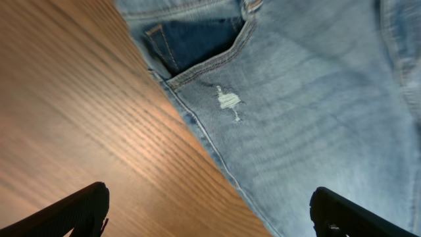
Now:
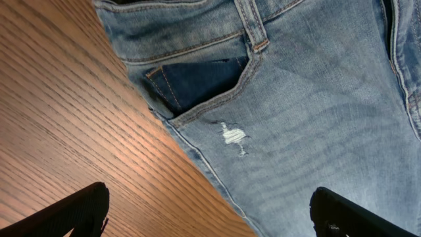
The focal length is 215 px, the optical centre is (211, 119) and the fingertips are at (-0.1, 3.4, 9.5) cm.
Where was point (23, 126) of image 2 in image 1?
[41, 111]
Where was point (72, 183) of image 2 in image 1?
[84, 165]
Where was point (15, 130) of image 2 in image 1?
[34, 115]
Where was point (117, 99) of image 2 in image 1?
[126, 85]
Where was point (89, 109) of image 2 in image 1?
[101, 96]
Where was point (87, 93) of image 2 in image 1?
[99, 80]
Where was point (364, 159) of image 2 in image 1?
[357, 134]
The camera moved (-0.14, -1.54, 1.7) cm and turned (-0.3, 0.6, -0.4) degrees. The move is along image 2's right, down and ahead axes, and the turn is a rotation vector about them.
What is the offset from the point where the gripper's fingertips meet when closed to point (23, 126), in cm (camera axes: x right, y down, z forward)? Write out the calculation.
In image 1: (41, 111)
Lens distortion: small
Corrected for the turn = (41, 111) rotated by (0.3, -0.6, 0.4) degrees = (37, 109)
Shift in y = 109 - 126 = -17 px
Pixels from centre = 109 - 119 = -10 px
Depth = (focal length * move down - pixels from centre * move ahead) / shift = (215 * (-1.54) - (-10) * 1.7) / (-17) = (-331.1 - (-17)) / (-17) = -314.1 / (-17) = 18.5 cm
Right of the camera ~ -16.4 cm
Down from the camera ~ 0.6 cm
Offset = (right, down, depth) - fingertips = (-16.4, 0.6, 18.5) - (-0.1, 3.4, 9.5) = (-16.3, -2.8, 9.0) cm
If I closed now, would that point be between the fingertips? no
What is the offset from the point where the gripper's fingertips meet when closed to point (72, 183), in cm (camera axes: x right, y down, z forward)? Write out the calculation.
In image 1: (84, 165)
Lens distortion: small
Corrected for the turn = (84, 165) rotated by (0.3, -0.6, 0.4) degrees = (81, 163)
Shift in y = 163 - 183 = -20 px
Pixels from centre = 163 - 119 = 44 px
Depth = (focal length * move down - pixels from centre * move ahead) / shift = (215 * (-1.54) - 44 * 1.7) / (-20) = (-331.1 - 74.8) / (-20) = -405.9 / (-20) = 20.3 cm
Right of the camera ~ -13.3 cm
Down from the camera ~ 6.2 cm
Offset = (right, down, depth) - fingertips = (-13.3, 6.2, 20.3) - (-0.1, 3.4, 9.5) = (-13.2, 2.8, 10.8) cm
If I closed now, would that point be between the fingertips? no
